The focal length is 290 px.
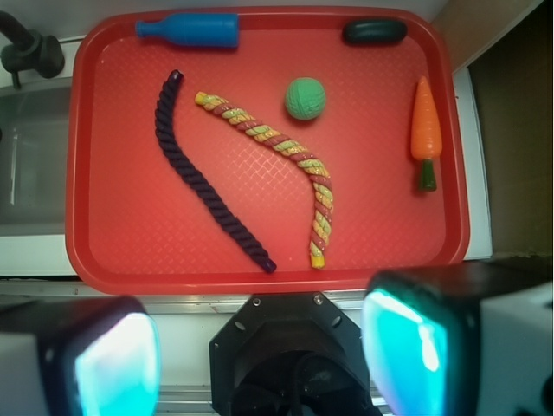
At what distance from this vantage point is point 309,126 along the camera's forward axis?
0.990 ft

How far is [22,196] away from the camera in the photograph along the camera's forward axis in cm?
29.9

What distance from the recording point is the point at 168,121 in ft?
0.95

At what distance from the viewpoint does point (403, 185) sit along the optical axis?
0.979 feet

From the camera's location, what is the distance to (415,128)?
0.29 meters

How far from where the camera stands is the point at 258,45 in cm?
30.8

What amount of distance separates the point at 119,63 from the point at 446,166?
1.216 ft

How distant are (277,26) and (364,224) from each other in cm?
23.5

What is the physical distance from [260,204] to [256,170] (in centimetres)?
3.6

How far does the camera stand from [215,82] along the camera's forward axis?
11.93 inches

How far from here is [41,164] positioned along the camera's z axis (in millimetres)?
301

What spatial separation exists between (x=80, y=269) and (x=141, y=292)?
0.06m

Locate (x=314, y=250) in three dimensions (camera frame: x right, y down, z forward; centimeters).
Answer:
(5.1, 3.7, 28.3)

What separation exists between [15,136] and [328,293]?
388mm

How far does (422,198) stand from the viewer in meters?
0.30

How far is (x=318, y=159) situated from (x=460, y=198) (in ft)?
0.50

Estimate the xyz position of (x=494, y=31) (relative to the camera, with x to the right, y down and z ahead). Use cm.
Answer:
(21.1, -16.4, 23.0)

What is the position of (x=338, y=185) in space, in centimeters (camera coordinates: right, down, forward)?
(7.8, -2.7, 29.7)
